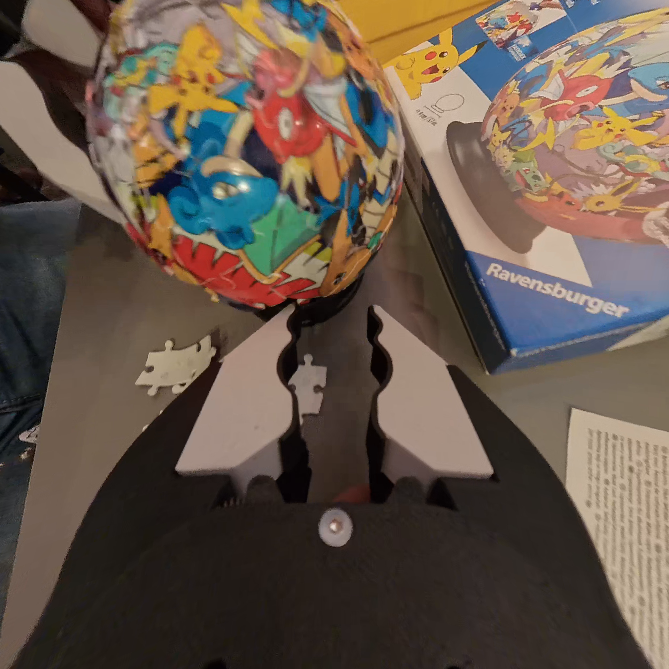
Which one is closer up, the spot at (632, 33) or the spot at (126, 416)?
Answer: the spot at (632, 33)
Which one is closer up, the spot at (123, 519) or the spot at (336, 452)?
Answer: the spot at (123, 519)
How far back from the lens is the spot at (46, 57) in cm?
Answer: 14.1 centimetres
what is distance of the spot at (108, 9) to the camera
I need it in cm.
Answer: 14.3 centimetres
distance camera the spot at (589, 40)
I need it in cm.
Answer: 13.3 centimetres
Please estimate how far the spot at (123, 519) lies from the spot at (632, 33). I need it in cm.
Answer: 25.5 centimetres
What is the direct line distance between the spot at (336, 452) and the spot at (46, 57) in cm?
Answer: 25.3 centimetres
